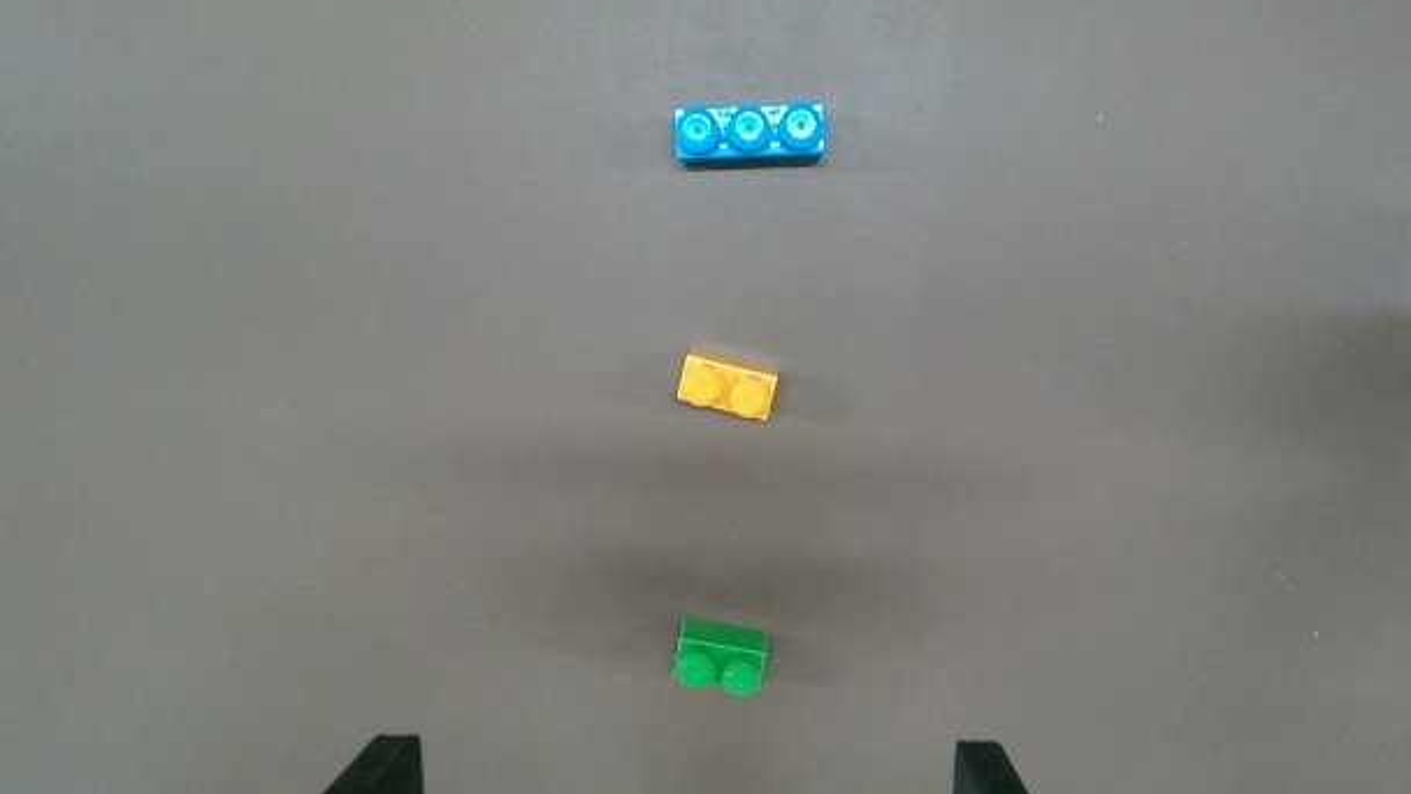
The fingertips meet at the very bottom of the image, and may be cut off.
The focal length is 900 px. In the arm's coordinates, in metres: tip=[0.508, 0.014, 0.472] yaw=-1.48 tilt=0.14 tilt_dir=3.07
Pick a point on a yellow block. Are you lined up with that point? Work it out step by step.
Yellow block: pixel (713, 384)
Spot straight below the gripper: (750, 352)
Gap right in the image ~ -0.023 m
Gap up in the image ~ -0.015 m
Image right, in the arm's axes = (cos(yaw), sin(yaw)) = (cos(-1.48), sin(-1.48)) = (0.091, -0.996)
Image up, in the arm's axes = (-sin(yaw), cos(yaw)) = (0.996, 0.091)
Move = gap right * image right + gap up * image up = -0.023 * (0.091, -0.996) + (-0.015) * (0.996, 0.091) = (-0.017, 0.022) m
Target = tip + move = (0.508, 0.014) + (-0.017, 0.022) = (0.491, 0.036) m
Distance to move = sqrt((-0.017)**2 + 0.022**2) = 0.028 m
Lined up (within 0.02 m)? 0.028 >= 0.02, so no
